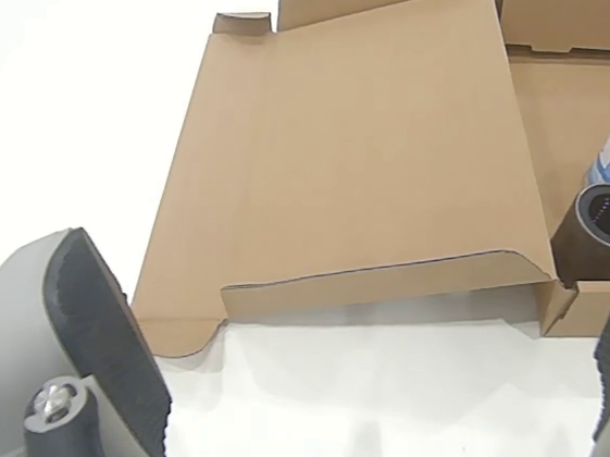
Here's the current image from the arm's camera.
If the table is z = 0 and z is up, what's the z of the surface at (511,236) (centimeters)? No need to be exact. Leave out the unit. 6
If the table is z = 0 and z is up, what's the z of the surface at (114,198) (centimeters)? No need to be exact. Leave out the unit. 0
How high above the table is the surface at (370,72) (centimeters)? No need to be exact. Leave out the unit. 4
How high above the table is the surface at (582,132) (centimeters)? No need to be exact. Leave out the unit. 0
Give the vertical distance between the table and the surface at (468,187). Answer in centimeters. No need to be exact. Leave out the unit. 6
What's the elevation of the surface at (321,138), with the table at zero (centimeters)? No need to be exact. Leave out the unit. 3
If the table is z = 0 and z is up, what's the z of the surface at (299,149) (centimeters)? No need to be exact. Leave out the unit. 2
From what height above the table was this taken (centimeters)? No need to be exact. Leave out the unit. 32
